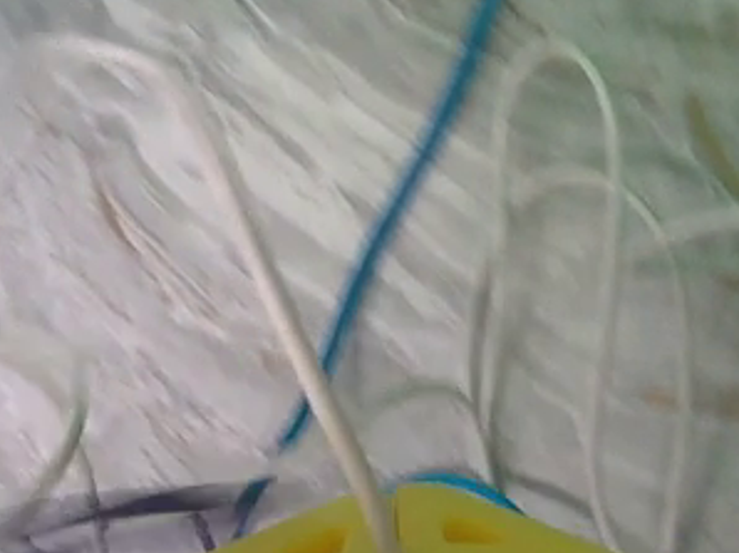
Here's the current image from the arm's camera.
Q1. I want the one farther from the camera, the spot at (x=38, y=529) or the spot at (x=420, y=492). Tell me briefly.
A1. That would be the spot at (x=38, y=529).

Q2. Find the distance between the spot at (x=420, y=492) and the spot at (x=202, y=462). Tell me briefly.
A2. Roughly 11.2 centimeters.

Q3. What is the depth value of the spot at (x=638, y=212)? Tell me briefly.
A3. Maybe 16.1 centimeters.

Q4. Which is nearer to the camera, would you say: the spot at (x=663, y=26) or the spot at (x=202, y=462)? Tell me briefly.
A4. Closer: the spot at (x=663, y=26)

